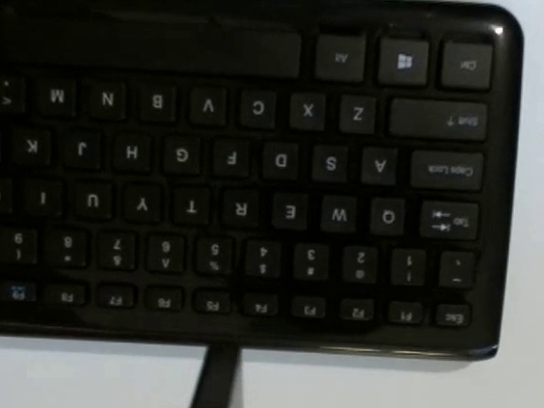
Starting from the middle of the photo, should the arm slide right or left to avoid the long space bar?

Right

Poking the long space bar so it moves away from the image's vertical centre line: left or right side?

Right

